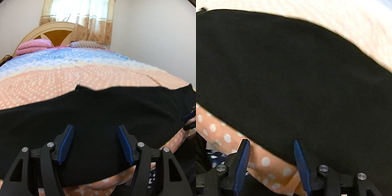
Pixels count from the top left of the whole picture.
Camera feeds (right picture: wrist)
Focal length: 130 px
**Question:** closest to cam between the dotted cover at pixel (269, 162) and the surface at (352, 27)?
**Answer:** dotted cover at pixel (269, 162)

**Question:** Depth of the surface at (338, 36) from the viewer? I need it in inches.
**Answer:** 6.1

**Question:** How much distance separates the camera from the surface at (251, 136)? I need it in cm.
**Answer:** 11.6

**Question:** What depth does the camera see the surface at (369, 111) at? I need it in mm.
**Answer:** 129

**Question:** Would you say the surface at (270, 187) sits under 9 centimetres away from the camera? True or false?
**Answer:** false

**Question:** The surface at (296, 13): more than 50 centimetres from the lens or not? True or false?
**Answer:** false

